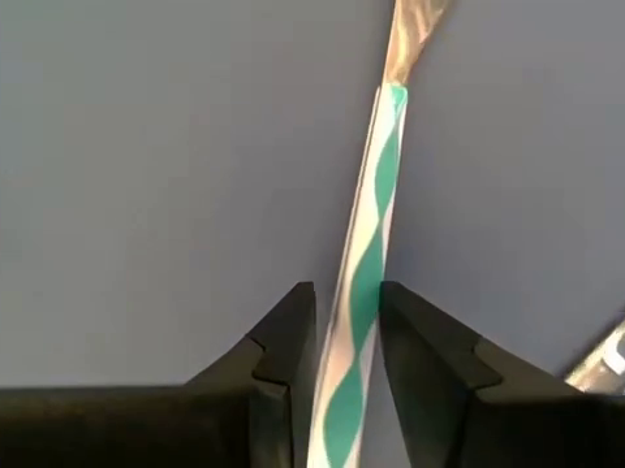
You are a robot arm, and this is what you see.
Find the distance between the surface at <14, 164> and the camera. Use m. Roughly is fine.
Looks like 0.11m.

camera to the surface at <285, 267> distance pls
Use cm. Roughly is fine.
Maybe 11cm.

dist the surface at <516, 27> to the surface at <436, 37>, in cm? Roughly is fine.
I get 2cm.

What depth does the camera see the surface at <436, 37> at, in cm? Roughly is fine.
Estimated at 10cm.

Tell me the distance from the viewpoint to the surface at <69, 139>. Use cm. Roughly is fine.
The surface at <69, 139> sits about 11cm away.

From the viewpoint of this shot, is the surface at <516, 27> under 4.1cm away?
No

